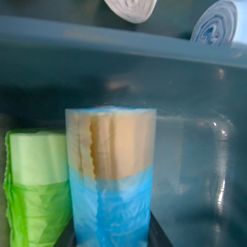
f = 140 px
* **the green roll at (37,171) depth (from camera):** 3 inches.
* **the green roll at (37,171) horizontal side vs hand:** Left.
